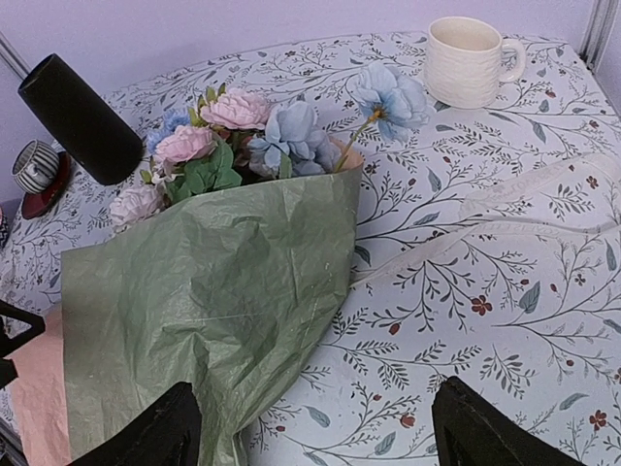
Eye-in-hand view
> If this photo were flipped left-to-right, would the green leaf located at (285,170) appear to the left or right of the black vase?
Left.
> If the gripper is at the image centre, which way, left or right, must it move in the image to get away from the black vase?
Right.
